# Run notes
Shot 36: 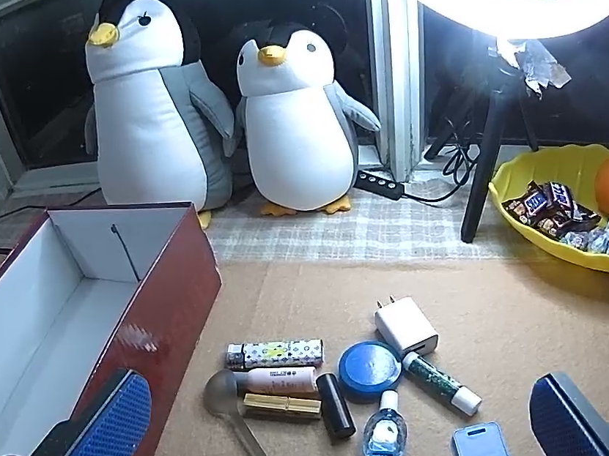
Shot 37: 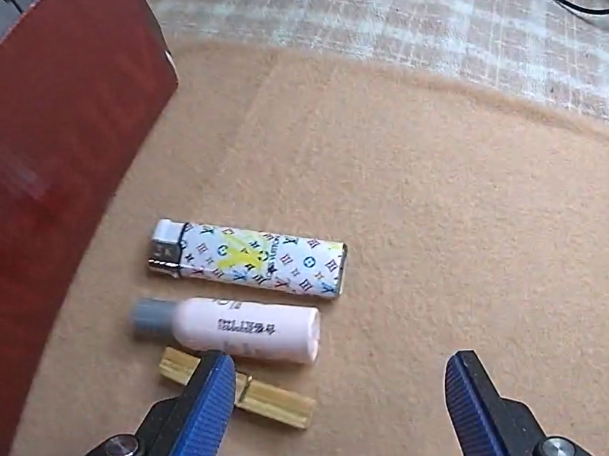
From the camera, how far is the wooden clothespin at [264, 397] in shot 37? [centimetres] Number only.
15.0
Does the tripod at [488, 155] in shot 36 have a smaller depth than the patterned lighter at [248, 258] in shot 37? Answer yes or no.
no
